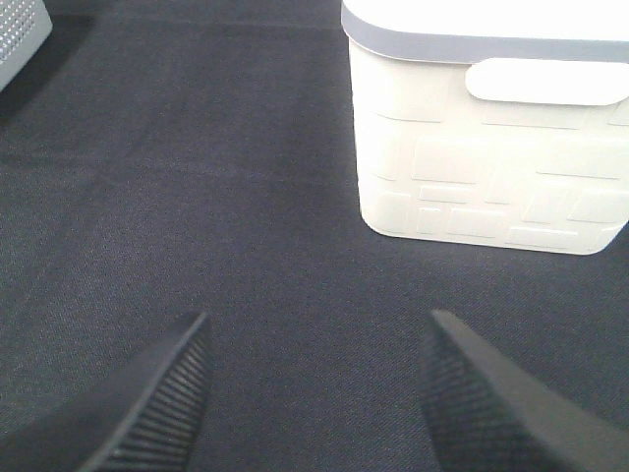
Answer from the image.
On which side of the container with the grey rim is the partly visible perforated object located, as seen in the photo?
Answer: The perforated object is located to the left of the container with the grey rim.
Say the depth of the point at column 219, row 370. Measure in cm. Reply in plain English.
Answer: The camera is 37.7 cm from the point at column 219, row 370.
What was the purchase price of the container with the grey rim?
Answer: The price of the container cannot be determined from the photo.
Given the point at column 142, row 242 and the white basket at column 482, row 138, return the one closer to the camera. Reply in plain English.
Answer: The white basket at column 482, row 138 is nearer the lens.
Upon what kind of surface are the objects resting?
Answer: A dark, creased cloth-like surface
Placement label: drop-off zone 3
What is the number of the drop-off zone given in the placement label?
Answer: The drop-off zone given is number 3.
